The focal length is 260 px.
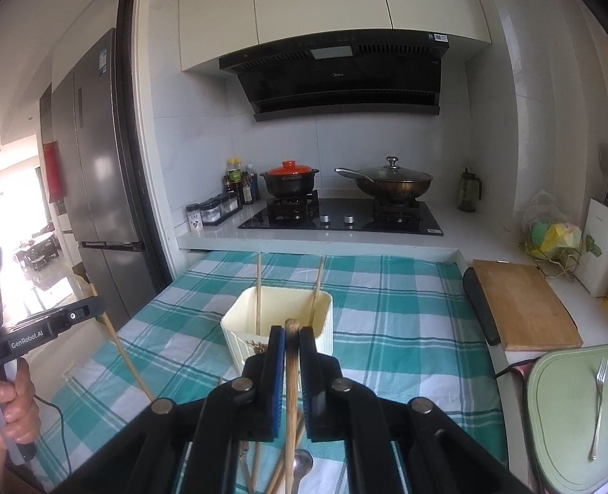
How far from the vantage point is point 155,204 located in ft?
2.80

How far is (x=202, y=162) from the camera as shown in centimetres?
110.4

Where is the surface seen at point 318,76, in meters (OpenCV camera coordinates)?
(0.070, -0.732, 0.943)

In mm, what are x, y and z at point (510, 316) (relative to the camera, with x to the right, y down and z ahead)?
(396, 122, 366)

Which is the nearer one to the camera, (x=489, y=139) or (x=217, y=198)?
(x=489, y=139)

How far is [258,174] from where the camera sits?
1.37 m

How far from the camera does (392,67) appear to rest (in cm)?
83.5

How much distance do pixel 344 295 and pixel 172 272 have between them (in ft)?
2.38

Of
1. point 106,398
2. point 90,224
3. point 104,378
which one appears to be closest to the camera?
point 106,398

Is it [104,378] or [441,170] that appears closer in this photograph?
[104,378]

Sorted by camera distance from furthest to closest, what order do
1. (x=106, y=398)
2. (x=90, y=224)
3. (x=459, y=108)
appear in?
(x=90, y=224), (x=459, y=108), (x=106, y=398)

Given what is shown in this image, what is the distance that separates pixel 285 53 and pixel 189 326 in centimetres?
97.8

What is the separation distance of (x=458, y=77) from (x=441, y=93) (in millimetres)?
145

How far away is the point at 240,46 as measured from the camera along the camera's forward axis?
772 millimetres

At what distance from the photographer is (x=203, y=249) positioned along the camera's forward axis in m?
0.97

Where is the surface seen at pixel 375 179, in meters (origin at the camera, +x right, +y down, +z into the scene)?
(0.246, -0.233, 0.848)

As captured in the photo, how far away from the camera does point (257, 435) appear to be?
0.188ft

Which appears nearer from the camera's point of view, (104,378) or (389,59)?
(104,378)

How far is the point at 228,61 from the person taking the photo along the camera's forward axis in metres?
0.82

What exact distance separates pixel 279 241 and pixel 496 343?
684mm

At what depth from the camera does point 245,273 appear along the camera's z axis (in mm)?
769

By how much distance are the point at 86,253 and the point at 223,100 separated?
124.1 centimetres

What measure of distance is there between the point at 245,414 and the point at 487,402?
44.5cm
